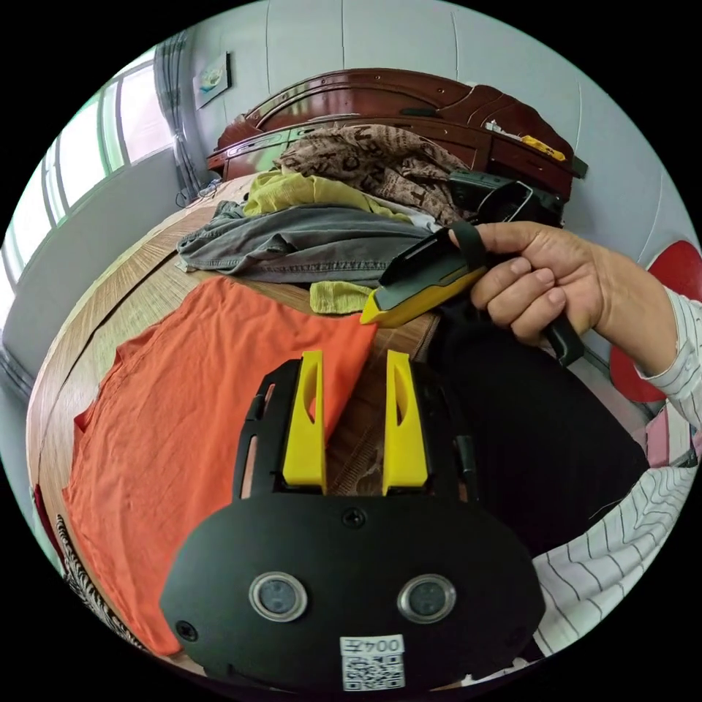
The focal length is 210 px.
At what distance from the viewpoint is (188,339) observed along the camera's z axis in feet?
0.88

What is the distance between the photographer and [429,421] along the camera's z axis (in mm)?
80

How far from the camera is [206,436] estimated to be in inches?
7.52

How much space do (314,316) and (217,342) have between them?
0.498 ft

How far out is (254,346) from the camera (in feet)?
0.84

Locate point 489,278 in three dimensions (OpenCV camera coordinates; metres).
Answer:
(0.094, -0.055, 0.120)

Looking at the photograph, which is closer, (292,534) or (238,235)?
(292,534)

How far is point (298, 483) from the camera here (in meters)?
0.06

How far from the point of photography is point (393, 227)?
282mm

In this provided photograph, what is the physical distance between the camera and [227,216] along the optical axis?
0.33 m

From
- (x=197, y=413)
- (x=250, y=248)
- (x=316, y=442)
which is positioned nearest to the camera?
(x=316, y=442)

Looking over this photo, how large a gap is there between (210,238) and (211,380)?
30.2cm

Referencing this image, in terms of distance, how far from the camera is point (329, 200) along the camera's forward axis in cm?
28.7

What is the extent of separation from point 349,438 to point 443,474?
14.1 centimetres

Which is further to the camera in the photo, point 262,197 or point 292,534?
point 262,197

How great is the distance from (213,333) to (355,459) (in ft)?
0.89

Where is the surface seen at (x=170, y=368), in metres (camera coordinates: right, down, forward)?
(-0.279, 0.016, 0.240)

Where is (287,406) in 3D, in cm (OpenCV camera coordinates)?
(-2.9, 2.1, 8.4)

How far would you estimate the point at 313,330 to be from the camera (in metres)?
0.26

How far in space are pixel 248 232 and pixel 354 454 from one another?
373 millimetres

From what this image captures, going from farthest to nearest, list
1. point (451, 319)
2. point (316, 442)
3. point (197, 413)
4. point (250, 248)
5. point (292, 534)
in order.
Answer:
point (250, 248)
point (451, 319)
point (197, 413)
point (316, 442)
point (292, 534)

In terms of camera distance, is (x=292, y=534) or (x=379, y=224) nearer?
(x=292, y=534)

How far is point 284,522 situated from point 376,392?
0.18 meters
